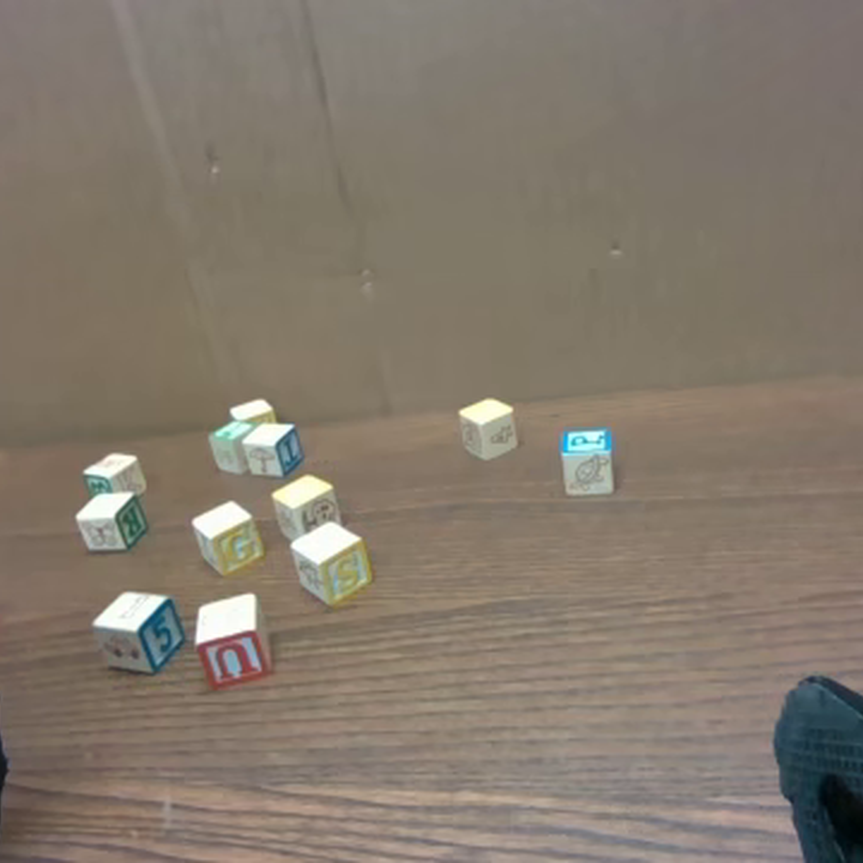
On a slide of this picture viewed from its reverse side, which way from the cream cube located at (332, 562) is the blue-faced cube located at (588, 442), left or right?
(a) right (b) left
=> (b)
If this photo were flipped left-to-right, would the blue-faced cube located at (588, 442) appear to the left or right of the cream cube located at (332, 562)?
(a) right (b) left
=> (b)
